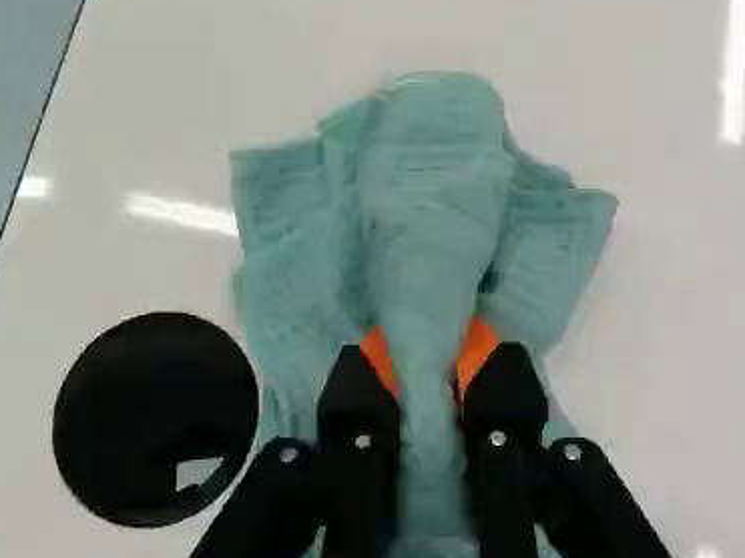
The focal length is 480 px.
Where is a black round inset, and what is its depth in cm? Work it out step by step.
Pixel: (127, 412)
Edges: (155, 314), (155, 526)
Apparent span = 526 − 314 = 212 px
True span ≈ 8.9 cm
Distance = focal length × true span ÷ apparent span = 480 × 8.9 ÷ 212 = 20.2 cm
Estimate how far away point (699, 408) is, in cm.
20.7
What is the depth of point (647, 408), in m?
0.207
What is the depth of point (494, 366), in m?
0.138
